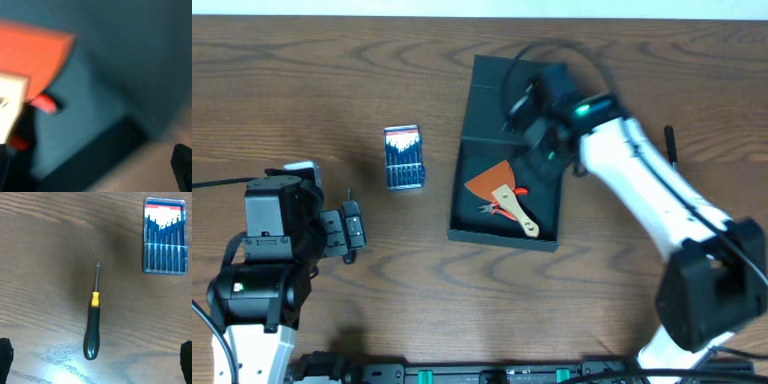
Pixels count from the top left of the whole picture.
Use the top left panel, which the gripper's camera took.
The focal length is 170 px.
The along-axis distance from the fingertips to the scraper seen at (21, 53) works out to 102 mm.
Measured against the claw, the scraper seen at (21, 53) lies left.
